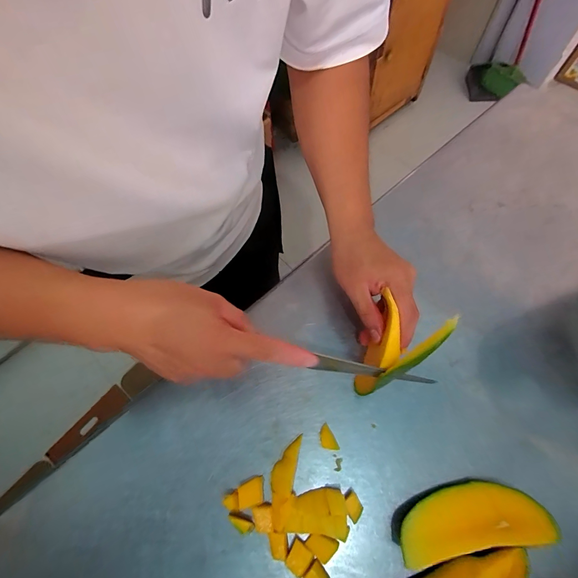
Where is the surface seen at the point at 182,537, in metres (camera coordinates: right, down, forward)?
(-0.098, 0.230, 0.287)

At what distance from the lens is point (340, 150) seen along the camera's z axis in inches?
11.91

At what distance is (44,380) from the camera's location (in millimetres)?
1172

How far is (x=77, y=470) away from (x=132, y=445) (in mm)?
57

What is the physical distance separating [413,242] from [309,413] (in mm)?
268

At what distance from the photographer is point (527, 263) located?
15.84 inches

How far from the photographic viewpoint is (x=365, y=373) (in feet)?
0.918

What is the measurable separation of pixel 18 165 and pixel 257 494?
310 mm

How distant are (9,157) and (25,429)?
1.317 metres

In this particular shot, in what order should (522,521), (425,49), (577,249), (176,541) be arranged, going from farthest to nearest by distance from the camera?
(425,49) → (577,249) → (176,541) → (522,521)

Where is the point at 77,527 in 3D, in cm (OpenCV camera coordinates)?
(-20.1, 22.6, 29.4)

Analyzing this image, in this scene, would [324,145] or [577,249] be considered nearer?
[324,145]

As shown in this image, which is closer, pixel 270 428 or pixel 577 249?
pixel 270 428

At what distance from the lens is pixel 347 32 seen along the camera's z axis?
0.867ft

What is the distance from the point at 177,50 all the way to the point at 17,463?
53.53 inches

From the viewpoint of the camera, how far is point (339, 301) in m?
0.390

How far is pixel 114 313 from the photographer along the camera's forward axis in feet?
0.699

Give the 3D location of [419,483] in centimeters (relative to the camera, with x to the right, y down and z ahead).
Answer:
(12.6, 18.8, 29.9)

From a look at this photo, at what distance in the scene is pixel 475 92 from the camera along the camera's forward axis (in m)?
1.556

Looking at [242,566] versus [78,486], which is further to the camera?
[78,486]

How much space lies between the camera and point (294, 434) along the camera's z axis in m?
0.325

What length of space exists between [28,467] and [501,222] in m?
1.444

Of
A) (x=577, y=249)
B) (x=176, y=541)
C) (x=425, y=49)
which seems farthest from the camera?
(x=425, y=49)
